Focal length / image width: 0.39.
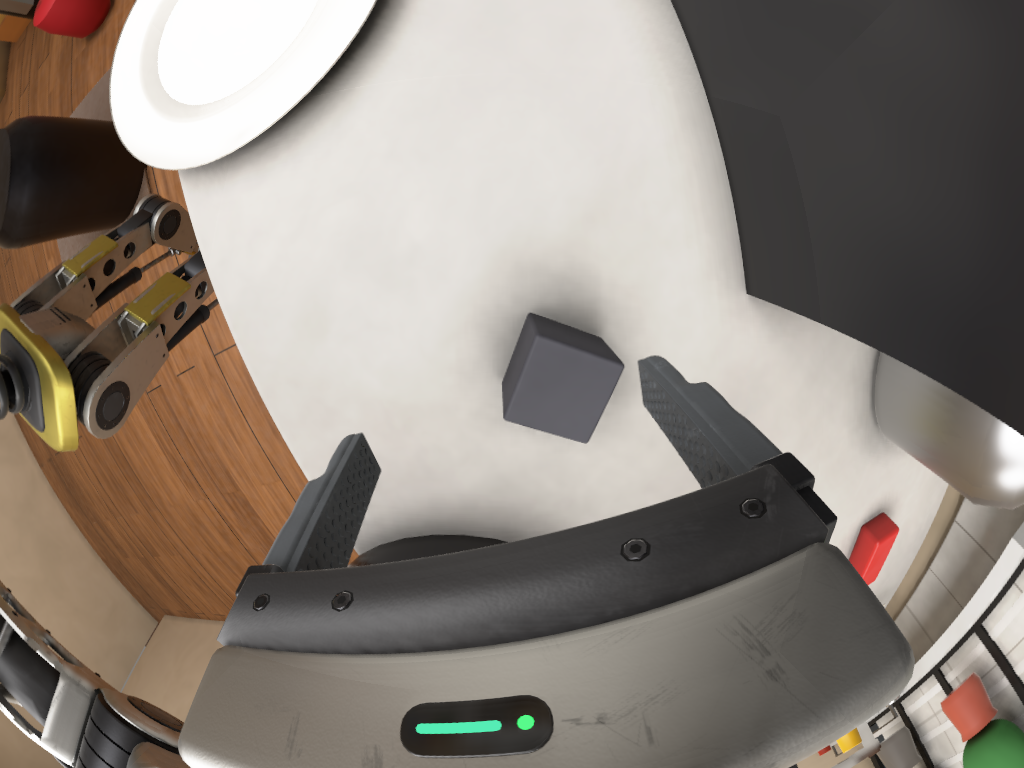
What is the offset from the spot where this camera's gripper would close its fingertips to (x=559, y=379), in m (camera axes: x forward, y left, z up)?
(0.046, -0.028, 0.016)

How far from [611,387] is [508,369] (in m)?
0.067

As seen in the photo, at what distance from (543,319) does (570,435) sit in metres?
0.068

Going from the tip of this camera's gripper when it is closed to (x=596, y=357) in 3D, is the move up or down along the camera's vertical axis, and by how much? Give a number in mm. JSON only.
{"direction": "up", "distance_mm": 27}

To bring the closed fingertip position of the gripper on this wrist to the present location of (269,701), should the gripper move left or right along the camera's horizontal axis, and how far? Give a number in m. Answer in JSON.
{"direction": "left", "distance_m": 0.033}

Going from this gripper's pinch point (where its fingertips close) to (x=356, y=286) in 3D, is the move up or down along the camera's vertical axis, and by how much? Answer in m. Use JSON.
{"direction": "up", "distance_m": 0.073}

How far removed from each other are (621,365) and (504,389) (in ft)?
0.230

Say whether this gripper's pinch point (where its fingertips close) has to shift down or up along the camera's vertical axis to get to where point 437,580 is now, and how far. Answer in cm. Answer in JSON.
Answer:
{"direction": "down", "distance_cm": 1.9}

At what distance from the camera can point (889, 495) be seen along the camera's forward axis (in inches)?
13.20

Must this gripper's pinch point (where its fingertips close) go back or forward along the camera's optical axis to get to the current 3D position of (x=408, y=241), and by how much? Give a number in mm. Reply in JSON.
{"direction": "forward", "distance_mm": 63}

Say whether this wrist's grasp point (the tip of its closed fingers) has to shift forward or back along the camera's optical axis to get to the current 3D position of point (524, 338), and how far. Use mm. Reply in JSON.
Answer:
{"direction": "forward", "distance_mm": 65}

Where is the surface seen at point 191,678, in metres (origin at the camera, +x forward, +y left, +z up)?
(1.399, 2.017, -1.854)

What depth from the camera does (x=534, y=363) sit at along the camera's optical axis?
19.4cm

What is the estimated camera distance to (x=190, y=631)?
5.844 feet

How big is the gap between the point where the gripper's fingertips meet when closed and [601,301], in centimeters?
11.9

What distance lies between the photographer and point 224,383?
1216 millimetres

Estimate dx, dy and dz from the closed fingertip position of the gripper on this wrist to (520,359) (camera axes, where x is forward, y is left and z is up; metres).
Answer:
(0.057, -0.008, 0.027)

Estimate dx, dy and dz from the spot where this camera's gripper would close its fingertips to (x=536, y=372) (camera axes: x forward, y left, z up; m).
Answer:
(0.044, -0.016, 0.019)

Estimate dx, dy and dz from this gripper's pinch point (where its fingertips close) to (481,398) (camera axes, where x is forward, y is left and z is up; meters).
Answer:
(0.103, 0.016, 0.004)

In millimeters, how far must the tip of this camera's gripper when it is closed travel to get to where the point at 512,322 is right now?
99
